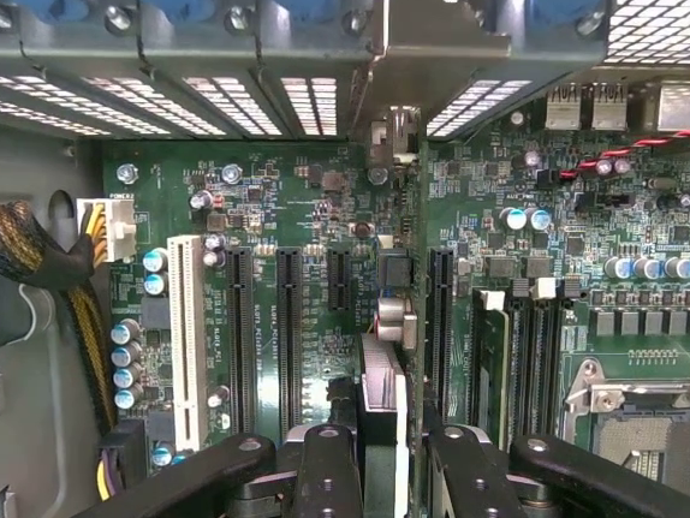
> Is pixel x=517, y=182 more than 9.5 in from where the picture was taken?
no
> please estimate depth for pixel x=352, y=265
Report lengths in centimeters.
Roughly 19.6 cm from the viewpoint.
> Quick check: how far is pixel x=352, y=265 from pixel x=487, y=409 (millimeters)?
The distance is about 80 mm.
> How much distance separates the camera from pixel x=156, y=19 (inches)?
About 3.1 in.
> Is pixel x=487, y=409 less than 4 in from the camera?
no
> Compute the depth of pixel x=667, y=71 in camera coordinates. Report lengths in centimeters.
15.7 cm from the camera.
